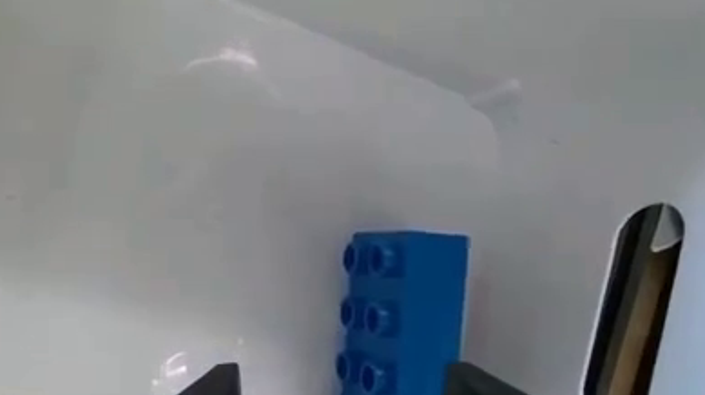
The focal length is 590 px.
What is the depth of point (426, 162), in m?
0.20
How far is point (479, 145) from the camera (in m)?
0.20
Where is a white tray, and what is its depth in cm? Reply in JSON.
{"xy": [64, 212], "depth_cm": 16.1}
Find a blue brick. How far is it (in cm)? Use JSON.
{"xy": [401, 348], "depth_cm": 16.2}
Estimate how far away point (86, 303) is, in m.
0.16
